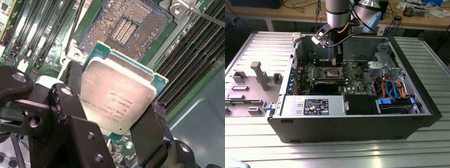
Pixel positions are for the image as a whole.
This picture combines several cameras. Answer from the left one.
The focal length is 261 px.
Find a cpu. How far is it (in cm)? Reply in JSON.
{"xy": [118, 100], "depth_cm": 14.8}
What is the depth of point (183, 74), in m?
0.224
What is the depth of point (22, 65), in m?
0.206
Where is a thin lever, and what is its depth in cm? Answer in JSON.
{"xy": [220, 24], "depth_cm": 15.6}
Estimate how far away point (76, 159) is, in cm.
7.7
